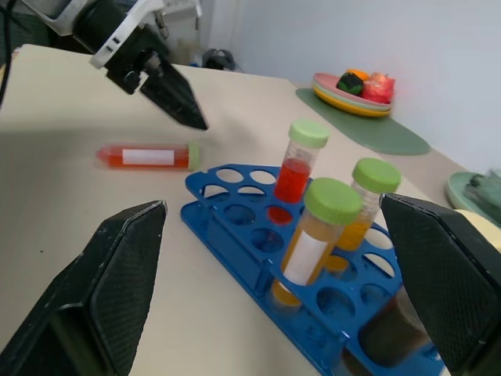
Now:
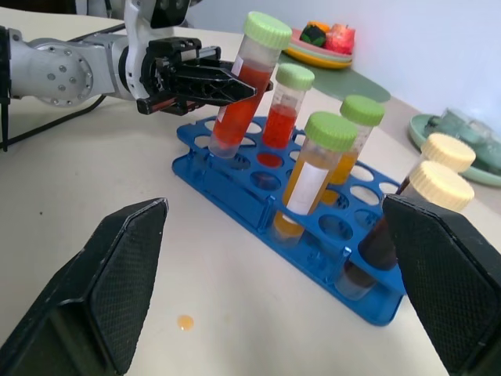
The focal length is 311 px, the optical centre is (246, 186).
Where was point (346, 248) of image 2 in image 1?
[343, 333]
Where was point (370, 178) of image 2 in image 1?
[387, 246]
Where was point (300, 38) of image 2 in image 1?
[337, 86]
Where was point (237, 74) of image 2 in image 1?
moved
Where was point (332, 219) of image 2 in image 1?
[334, 293]
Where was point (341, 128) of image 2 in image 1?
[342, 200]
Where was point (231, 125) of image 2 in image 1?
moved
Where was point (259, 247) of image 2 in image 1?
[254, 311]
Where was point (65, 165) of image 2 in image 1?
[77, 203]
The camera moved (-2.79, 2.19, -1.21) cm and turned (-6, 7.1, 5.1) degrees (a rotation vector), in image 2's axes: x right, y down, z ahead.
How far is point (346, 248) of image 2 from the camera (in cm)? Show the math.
Same point in image 1: (343, 333)
Lens distortion: small
With the camera's turn undone = (343, 333) rotated by (6, -7.1, -5.1) degrees = (309, 284)
Parallax in x = 309 − 346 = -37 px
Pixels from centre = 309 − 246 = 63 px
Depth = (focal length × move right − pixels from centre × move ahead) ÷ parallax = (311 × (-2.79) − 63 × (-1.21)) ÷ (-37) = (-867.69 − (-76.23)) ÷ (-37) = -791.46 ÷ (-37) = 21.4 cm
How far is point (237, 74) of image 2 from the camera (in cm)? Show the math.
Same point in image 1: it moved, so can't triangulate
Depth by eye ≈ 23.2 cm
